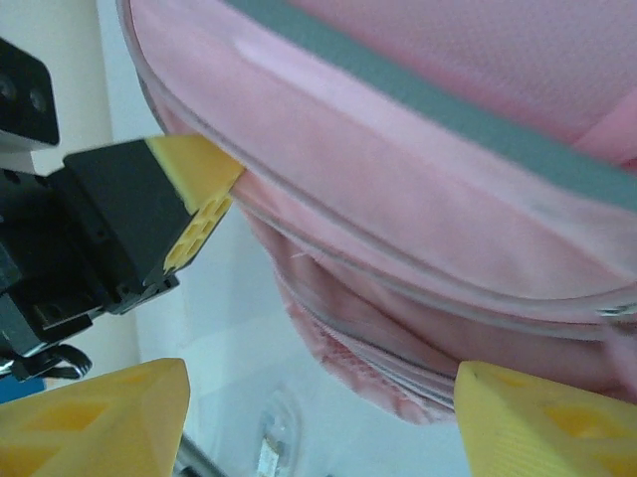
Are my fingertips within 130 millimetres of the bag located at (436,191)? Reply YES or NO.
YES
